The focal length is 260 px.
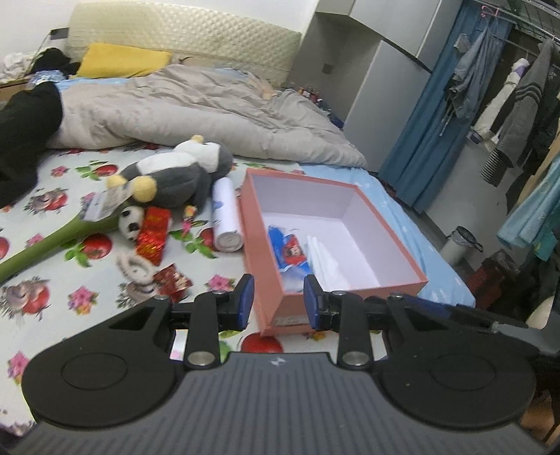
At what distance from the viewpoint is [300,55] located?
1902 millimetres

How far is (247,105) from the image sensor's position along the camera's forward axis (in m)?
1.016

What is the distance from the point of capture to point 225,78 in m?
1.109

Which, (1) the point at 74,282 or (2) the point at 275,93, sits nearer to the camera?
(1) the point at 74,282

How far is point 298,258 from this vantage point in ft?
1.684

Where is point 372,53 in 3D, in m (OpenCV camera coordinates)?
(0.726, -1.301, 1.654)

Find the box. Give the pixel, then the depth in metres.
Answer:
(373, 257), 0.609 metres

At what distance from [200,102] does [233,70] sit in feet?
1.286

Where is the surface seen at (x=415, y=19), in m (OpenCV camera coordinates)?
(1.092, -1.614, 1.424)

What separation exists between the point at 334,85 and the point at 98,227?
7.299ft

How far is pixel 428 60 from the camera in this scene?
5.775 ft

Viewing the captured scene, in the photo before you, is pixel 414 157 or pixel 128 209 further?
pixel 414 157

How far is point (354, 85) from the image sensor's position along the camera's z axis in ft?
6.182

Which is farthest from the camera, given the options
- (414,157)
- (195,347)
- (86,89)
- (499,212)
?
(414,157)

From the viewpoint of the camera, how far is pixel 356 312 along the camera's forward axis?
89 mm

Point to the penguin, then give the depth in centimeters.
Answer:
[175, 177], 48.1 centimeters

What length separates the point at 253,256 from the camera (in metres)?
0.472

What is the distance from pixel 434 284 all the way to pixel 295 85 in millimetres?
1998

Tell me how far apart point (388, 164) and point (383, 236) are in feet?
7.273
